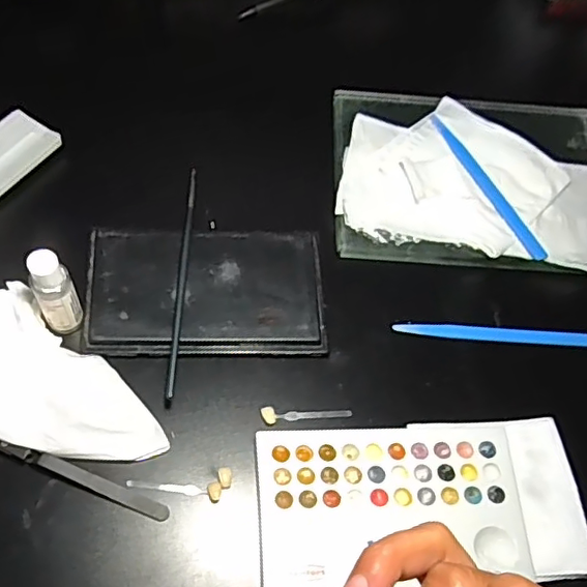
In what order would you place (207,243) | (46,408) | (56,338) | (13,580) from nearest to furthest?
(13,580) < (46,408) < (56,338) < (207,243)

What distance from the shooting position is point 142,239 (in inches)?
15.73

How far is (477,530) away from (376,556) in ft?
0.505

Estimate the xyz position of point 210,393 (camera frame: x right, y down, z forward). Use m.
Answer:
(-0.052, 0.064, 0.362)

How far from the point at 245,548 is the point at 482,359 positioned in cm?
19.6

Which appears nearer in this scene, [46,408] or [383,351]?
[46,408]

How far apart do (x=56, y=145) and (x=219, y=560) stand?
314 millimetres

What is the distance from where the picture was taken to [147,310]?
37.0 centimetres

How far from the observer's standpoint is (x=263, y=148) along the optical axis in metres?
0.612

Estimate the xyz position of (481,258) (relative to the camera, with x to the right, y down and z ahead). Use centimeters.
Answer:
(12.7, -1.9, 43.4)

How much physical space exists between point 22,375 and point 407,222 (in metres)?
0.273

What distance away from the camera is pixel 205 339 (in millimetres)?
369

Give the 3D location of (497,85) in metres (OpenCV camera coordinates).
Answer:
(0.202, -0.199, 0.682)

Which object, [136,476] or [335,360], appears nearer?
[136,476]

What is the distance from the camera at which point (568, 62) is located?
0.663 m

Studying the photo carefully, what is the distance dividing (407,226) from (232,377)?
0.537ft

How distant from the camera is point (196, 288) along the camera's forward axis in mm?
384

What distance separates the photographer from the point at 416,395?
378 mm

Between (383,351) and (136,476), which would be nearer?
(136,476)

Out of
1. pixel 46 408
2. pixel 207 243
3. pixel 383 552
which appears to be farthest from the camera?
pixel 207 243

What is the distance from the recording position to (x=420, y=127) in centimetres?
48.3

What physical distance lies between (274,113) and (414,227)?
9.09 inches

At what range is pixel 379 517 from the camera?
320 millimetres
